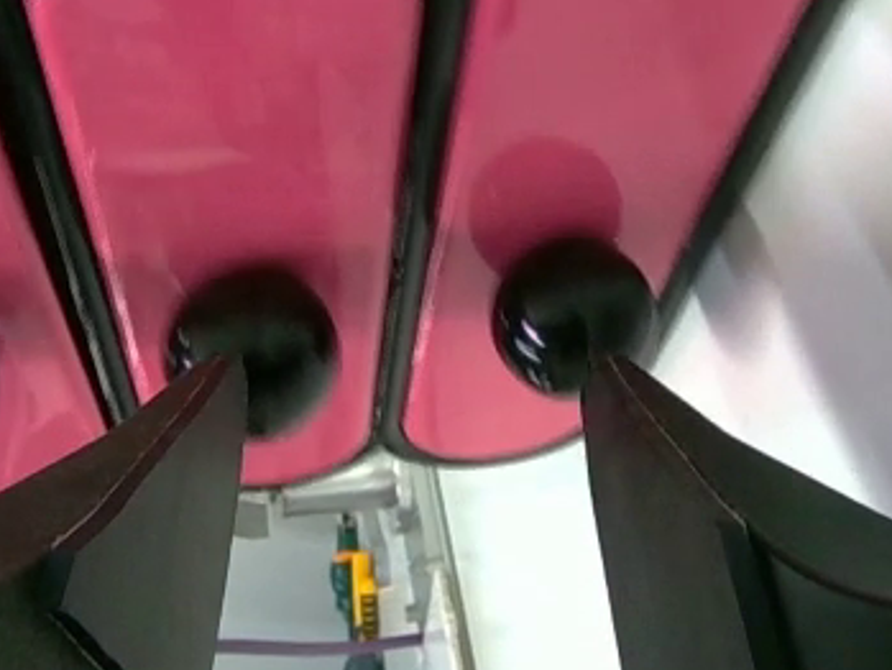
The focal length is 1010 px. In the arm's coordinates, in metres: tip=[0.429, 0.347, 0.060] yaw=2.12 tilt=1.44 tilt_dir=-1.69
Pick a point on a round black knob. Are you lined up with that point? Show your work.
Round black knob: at (568, 313)
Going straight down, the gripper lands at: (839, 347)
Error right in the image ≈ -0.008 m
Error up in the image ≈ 0.006 m
Image right, in the arm's axes = (cos(yaw), sin(yaw)) = (cos(2.12), sin(2.12)) = (-0.522, 0.853)
Image up, in the arm's axes = (-sin(yaw), cos(yaw)) = (-0.853, -0.522)
Move = error right × image right + error up × image up = -0.008 × (-0.522, 0.853) + 0.006 × (-0.853, -0.522) = (-0.001, -0.010) m
Goal = tip + move = (0.429, 0.347) + (-0.001, -0.010) = (0.428, 0.337) m
Length of the move = √((-0.001)² + (-0.010)²) = 0.010 m
Lined up (within 0.02 m)? 0.010 < 0.02, so yes
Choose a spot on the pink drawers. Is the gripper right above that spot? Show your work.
Pink drawers: at (223, 37)
Going straight down, the gripper lands at: (839, 347)
Error right in the image ≈ 0.007 m (measured parallel to the ground, though from here the point appears left of the landing spot)
Error up in the image ≈ 0.050 m
Image right, in the arm's axes = (cos(yaw), sin(yaw)) = (cos(2.12), sin(2.12)) = (-0.522, 0.853)
Image up, in the arm's axes = (-sin(yaw), cos(yaw)) = (-0.853, -0.522)
Move = error right × image right + error up × image up = 0.007 × (-0.522, 0.853) + 0.050 × (-0.853, -0.522) = (-0.046, -0.020) m
Goal = tip + move = (0.429, 0.347) + (-0.046, -0.020) = (0.383, 0.327) m
Length of the move = √((-0.046)² + (-0.020)²) = 0.050 m
Lined up (within 0.02 m)? 0.050 ≥ 0.02, so no
